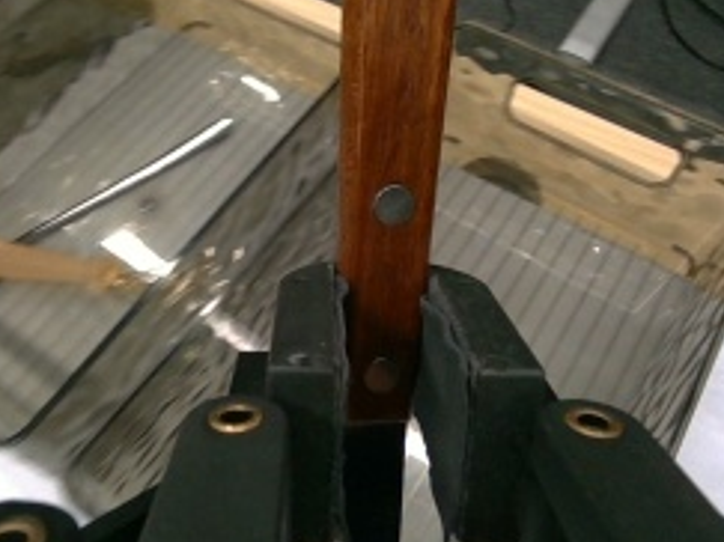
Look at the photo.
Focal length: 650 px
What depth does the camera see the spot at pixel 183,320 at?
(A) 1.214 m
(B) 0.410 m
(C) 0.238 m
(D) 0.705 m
(C) 0.238 m
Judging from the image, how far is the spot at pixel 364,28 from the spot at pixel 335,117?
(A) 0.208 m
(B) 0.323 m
(A) 0.208 m
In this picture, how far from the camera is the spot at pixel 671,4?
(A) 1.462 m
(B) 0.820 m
(A) 1.462 m
